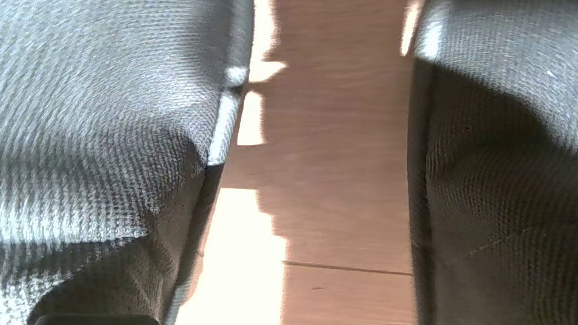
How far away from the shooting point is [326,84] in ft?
0.41

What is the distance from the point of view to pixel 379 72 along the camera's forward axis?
12.1 cm

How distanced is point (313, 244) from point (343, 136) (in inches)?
2.22

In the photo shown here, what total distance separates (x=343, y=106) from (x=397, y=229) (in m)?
0.06

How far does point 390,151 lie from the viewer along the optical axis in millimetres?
137

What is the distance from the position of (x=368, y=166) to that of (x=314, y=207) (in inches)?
1.15

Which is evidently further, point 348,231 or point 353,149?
point 348,231

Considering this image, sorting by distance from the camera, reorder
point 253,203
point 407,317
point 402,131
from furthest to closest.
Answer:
point 407,317 > point 253,203 > point 402,131

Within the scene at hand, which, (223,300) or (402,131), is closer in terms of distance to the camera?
(402,131)

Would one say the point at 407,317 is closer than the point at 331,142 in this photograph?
No

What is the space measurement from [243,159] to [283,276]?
0.07 metres

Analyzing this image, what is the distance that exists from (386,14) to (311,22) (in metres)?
0.02

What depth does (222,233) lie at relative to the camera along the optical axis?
0.17m

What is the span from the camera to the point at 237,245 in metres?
0.17

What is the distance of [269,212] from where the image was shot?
157 mm

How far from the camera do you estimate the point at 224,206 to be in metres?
0.16

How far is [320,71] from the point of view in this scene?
0.12 m

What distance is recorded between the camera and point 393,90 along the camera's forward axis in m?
0.12

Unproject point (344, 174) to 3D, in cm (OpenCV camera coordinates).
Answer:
(2.2, 0.5, 14.4)

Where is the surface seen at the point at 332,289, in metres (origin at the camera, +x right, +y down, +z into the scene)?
(0.022, 0.063, 0.181)

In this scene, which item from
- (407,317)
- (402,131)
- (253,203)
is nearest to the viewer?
(402,131)

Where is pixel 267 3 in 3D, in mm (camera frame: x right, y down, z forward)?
(-7, -50, 113)
